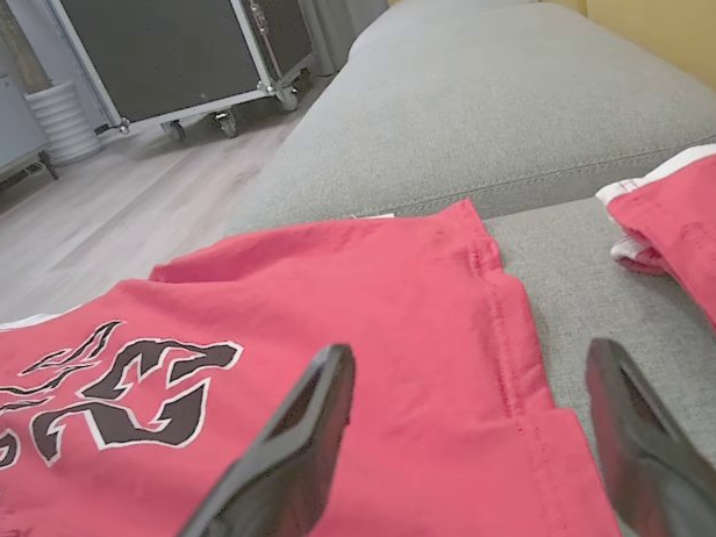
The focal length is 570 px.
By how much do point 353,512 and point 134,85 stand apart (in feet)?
9.213

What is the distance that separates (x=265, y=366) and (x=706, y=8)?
2.186 feet

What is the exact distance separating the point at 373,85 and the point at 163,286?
24.02 inches

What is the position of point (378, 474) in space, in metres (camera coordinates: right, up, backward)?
(0.006, -0.064, -0.175)

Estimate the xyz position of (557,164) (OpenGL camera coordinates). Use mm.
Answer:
(182, 96, -512)

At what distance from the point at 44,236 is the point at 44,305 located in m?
0.692

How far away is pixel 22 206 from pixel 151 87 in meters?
0.733

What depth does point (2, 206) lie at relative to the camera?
2.801 meters

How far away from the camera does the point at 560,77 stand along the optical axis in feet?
2.143

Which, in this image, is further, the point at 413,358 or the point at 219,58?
the point at 219,58

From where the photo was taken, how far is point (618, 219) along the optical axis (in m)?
0.227

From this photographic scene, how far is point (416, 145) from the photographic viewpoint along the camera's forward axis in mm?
597

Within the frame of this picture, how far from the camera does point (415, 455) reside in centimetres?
17.8

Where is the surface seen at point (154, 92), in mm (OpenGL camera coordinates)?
(-849, 741, -2681)

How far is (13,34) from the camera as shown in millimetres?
3126

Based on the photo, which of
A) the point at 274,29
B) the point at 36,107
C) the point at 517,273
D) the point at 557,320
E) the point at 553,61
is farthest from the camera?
the point at 36,107

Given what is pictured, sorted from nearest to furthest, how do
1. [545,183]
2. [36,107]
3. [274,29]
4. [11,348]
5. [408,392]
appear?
[408,392], [11,348], [545,183], [274,29], [36,107]

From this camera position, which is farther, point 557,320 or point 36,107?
point 36,107

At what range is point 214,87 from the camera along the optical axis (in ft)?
8.625

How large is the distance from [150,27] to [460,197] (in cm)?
238.7

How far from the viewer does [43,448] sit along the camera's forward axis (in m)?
0.252

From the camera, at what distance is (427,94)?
28.12 inches

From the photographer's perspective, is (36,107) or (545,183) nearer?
(545,183)
